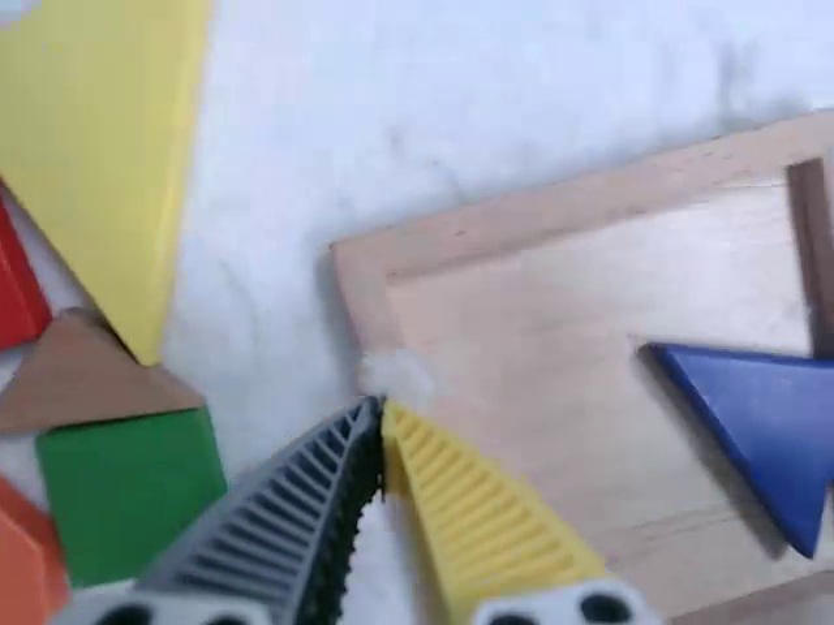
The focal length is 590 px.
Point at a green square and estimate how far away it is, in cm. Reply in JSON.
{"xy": [124, 482], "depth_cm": 12.8}
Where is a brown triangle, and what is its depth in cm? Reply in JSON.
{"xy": [85, 378], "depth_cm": 12.5}
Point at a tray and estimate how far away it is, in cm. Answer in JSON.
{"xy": [521, 222], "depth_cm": 12.9}
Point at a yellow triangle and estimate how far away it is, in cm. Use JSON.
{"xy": [106, 156], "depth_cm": 12.0}
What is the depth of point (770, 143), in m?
0.129
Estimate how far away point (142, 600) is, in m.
0.074
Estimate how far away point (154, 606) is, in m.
0.073
